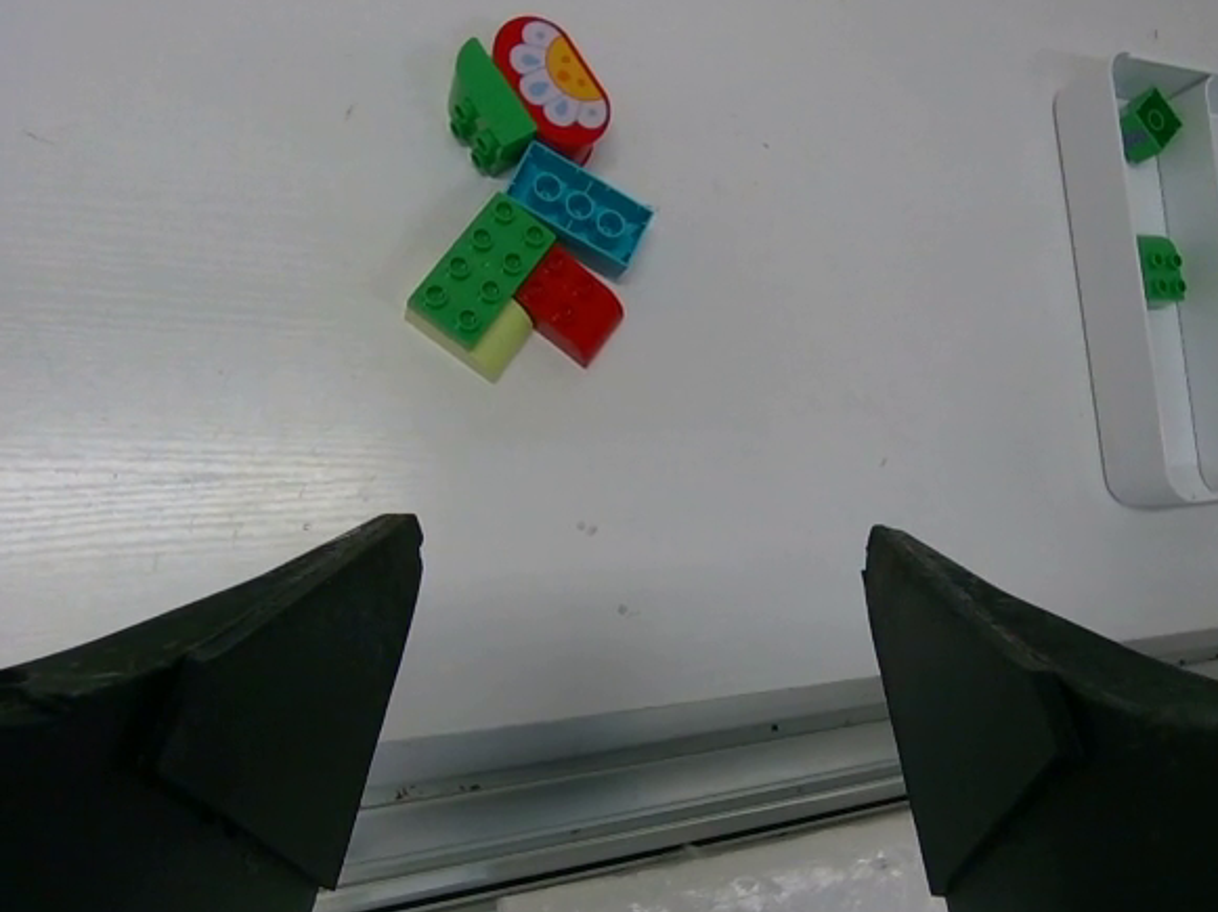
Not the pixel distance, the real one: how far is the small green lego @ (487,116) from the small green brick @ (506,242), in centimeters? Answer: Approximately 5.5 centimeters
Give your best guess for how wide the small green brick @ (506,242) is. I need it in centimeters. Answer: Approximately 3.0 centimeters
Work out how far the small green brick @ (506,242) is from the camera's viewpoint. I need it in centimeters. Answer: Approximately 34.7 centimeters
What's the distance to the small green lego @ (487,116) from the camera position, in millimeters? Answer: Approximately 349 millimeters
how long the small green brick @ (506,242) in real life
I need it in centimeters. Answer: Approximately 6.4 centimeters
